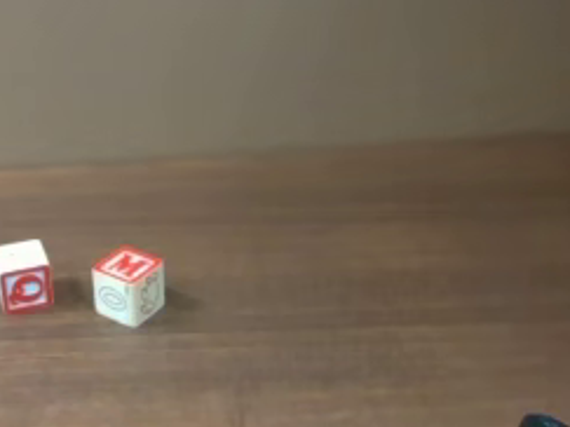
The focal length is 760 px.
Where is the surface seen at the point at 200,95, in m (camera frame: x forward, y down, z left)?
(0.610, -0.096, 0.069)

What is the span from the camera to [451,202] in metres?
0.567

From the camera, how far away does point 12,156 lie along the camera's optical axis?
598 millimetres

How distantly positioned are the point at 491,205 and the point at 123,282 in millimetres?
280

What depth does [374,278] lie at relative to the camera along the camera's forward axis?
1.557 feet

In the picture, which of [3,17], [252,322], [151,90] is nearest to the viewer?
[252,322]

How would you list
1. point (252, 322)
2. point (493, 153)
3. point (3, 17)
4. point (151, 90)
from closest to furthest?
point (252, 322)
point (3, 17)
point (151, 90)
point (493, 153)

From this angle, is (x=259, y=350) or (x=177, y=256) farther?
(x=177, y=256)

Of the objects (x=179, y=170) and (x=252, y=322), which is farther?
(x=179, y=170)

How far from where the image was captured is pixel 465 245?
1.685 feet

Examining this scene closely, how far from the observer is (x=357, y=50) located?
62.1cm

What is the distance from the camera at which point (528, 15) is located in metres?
0.639

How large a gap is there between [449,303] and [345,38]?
0.250 metres

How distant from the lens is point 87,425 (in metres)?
0.351

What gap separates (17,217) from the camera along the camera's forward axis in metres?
0.526

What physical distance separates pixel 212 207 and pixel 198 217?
1.6 cm

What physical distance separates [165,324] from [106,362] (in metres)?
0.044

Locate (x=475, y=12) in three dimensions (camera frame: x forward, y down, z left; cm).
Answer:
(62.8, -15.9, -14.6)

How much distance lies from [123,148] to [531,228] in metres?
0.308

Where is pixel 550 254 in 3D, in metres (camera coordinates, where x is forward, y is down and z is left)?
(0.509, 0.024, -0.159)

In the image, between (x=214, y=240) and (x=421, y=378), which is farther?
(x=214, y=240)

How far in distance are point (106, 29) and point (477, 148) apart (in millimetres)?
314

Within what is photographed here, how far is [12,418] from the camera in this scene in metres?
0.350
